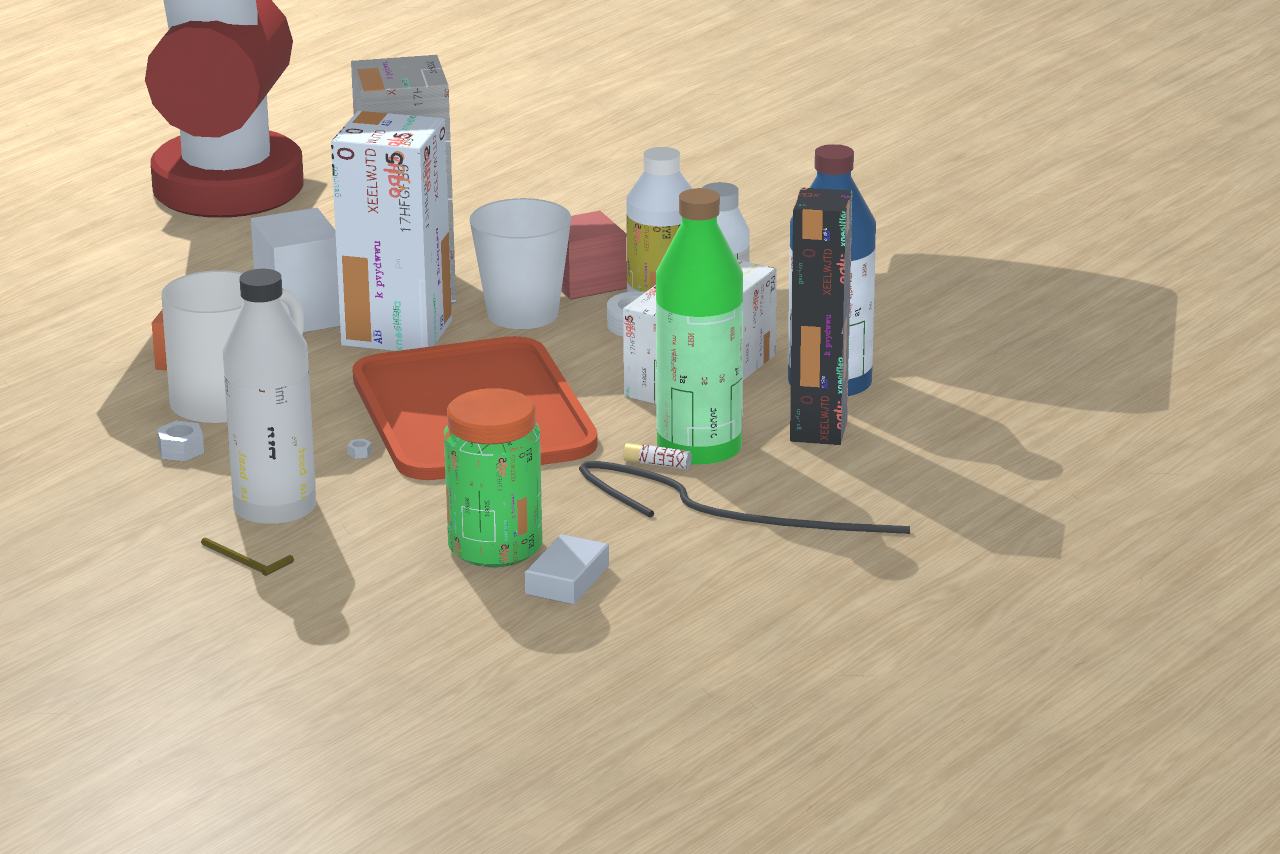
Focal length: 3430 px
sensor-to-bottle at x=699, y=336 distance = 2.54 m
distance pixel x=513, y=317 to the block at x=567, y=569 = 0.44 m
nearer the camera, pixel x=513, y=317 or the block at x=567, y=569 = The block at x=567, y=569
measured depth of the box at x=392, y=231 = 2.72 m
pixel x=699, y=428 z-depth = 2.57 m
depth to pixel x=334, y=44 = 3.40 m
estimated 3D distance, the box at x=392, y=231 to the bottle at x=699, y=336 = 0.31 m
